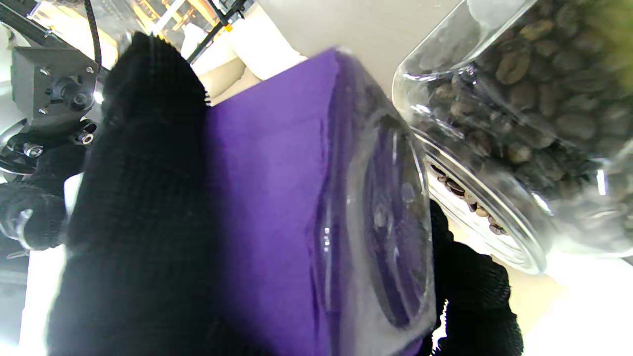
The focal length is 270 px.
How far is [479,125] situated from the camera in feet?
0.294

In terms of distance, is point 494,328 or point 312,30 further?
point 312,30

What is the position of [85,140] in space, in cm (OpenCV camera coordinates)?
(-17.2, -3.8, 20.5)

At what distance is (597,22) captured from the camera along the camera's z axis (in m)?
0.075

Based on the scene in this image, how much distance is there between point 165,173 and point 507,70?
0.101 meters

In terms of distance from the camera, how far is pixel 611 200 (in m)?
0.080

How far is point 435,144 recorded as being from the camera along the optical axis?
9.9 cm

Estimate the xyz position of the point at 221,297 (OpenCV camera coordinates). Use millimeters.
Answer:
(-20, 24, 60)

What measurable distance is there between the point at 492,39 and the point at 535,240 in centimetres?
7.0

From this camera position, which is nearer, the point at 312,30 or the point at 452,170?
the point at 452,170

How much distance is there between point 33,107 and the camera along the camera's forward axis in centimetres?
16.0

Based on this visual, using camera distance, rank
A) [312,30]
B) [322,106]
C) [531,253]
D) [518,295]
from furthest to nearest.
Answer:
[312,30]
[518,295]
[531,253]
[322,106]

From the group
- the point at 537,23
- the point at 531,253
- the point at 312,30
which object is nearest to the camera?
the point at 537,23

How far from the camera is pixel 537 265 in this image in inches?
4.08

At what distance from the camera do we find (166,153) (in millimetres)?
60

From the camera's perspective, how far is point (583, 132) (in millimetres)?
76

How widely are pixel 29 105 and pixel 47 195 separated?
55 mm

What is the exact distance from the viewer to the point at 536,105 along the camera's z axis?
0.080m

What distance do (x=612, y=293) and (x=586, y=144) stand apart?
0.343 meters

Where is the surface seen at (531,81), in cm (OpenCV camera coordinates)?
(6.6, -3.2, 8.0)

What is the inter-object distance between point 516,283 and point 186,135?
42.2cm

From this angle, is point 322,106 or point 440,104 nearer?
point 322,106

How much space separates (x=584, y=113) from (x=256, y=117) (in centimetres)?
9.2
